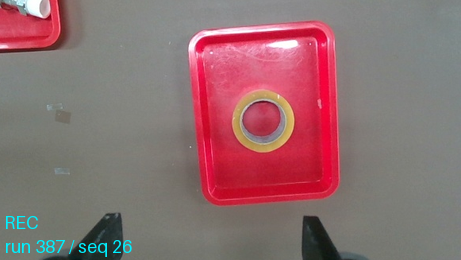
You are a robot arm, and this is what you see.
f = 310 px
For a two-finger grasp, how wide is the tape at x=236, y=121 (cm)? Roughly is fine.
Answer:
I'd put it at 11 cm.
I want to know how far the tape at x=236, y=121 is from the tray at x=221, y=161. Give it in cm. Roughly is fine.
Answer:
About 11 cm.
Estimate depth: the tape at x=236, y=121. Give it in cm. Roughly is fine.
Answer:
Approximately 56 cm.
